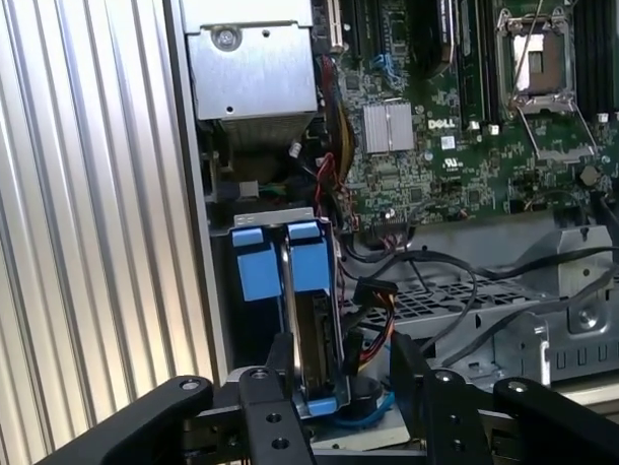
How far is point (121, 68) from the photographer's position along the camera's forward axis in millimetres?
351

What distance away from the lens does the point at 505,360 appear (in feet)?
0.97

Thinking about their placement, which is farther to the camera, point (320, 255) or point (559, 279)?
point (559, 279)

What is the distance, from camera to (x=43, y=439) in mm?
373

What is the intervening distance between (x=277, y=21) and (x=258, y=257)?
0.12 m

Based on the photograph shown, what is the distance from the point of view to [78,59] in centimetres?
34.5

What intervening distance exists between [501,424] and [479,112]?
32.1 cm

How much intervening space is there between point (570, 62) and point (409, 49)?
16.6cm

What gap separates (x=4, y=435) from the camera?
36.7 cm

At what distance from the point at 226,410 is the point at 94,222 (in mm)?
316

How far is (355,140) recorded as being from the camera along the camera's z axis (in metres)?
0.36

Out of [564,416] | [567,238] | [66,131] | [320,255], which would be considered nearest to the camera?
[564,416]

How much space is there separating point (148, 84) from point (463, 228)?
326mm

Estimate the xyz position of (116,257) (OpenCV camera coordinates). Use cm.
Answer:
(-17.7, 2.3, 36.7)

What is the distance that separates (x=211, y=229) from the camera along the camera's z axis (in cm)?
22.5

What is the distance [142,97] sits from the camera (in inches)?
14.00

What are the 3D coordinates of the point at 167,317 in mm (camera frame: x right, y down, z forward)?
(-134, 80, 379)

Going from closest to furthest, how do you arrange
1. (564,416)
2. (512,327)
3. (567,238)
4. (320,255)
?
(564,416)
(320,255)
(512,327)
(567,238)

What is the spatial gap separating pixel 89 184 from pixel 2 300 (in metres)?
0.13

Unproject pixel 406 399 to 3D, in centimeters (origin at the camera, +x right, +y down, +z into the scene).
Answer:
(3.1, 5.3, 12.6)

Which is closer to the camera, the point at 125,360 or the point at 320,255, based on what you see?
the point at 320,255

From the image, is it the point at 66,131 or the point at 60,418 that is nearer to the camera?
the point at 66,131

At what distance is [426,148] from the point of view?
1.226 ft
